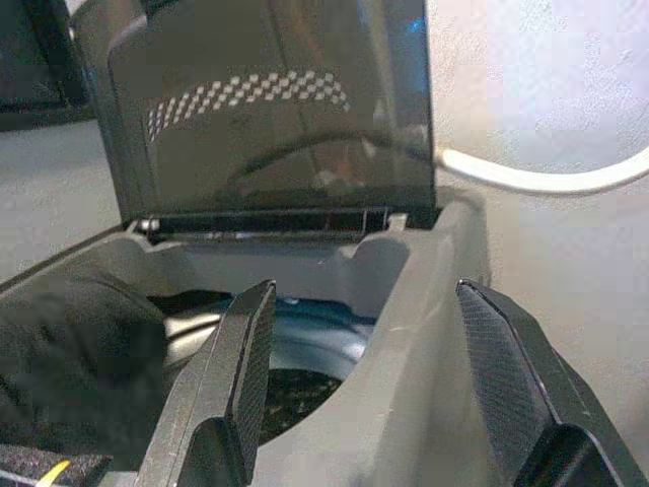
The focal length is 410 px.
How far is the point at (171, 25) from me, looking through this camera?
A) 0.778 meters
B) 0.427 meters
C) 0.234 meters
B)
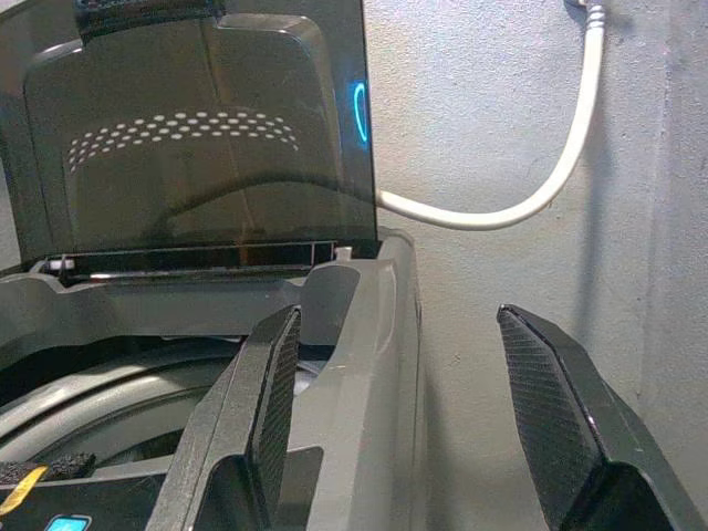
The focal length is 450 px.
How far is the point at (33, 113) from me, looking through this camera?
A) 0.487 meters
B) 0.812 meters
A)
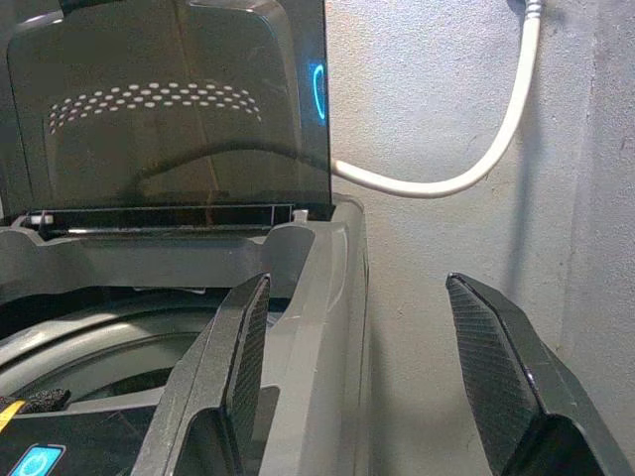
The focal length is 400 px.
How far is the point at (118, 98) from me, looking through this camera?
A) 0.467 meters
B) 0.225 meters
A)
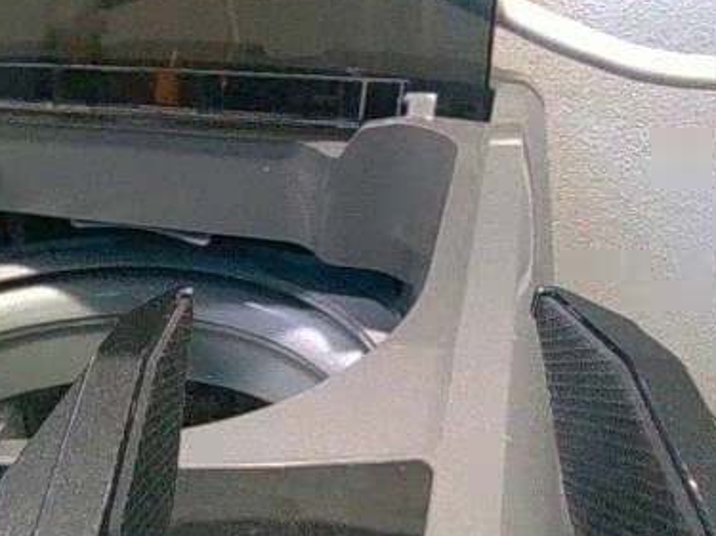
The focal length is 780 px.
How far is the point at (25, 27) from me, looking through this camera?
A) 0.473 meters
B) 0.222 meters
A)
